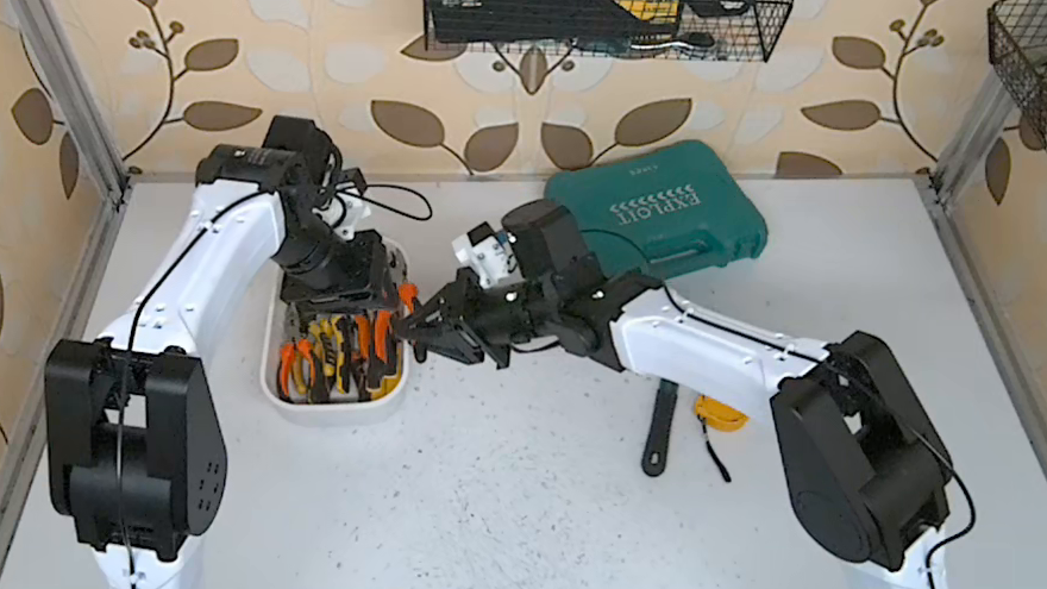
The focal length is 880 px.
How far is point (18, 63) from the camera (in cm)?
106.3
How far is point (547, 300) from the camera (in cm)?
77.5
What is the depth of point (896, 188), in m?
1.229
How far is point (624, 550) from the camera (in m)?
0.901
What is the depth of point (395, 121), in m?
1.191
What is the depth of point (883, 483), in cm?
56.3
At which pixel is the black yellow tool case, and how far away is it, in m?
(475, 1), 0.848 m
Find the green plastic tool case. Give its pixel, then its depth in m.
(672, 208), 1.132 m
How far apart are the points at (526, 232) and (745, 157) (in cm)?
57.0
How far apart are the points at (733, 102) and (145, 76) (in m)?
0.772
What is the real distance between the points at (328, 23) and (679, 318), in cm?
60.7
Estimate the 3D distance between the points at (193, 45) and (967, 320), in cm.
102.7
